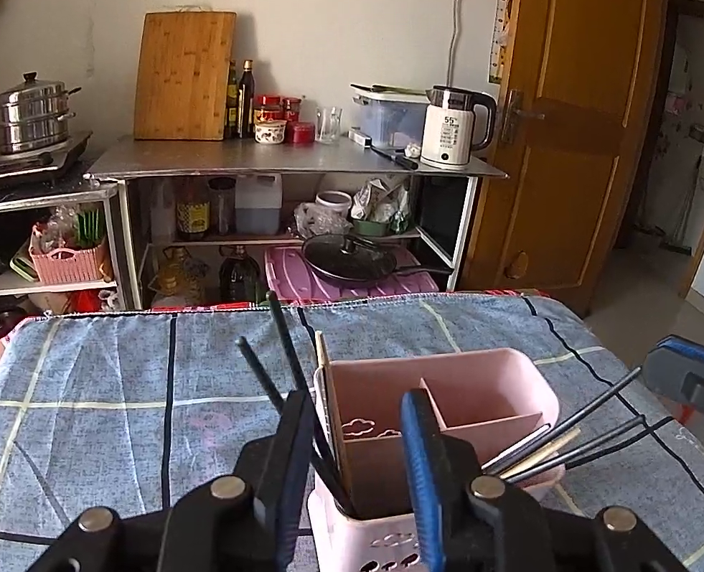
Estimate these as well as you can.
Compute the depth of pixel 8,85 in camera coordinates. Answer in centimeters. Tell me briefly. Roughly 106.1 centimetres from the viewpoint.
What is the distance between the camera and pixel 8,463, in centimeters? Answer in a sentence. It's 28.3 centimetres away.
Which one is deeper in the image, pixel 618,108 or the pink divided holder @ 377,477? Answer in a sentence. The farther one is pixel 618,108.
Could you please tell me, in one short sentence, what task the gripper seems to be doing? The gripper seems to be sorting chopsticks or similar sticks in a pink divided holder.
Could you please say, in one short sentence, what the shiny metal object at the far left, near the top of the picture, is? It is a stacked metal steamer pot with a lid.
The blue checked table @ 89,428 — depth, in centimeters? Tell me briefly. Looks like 34.8 centimetres.
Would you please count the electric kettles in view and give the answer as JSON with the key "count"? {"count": 1}
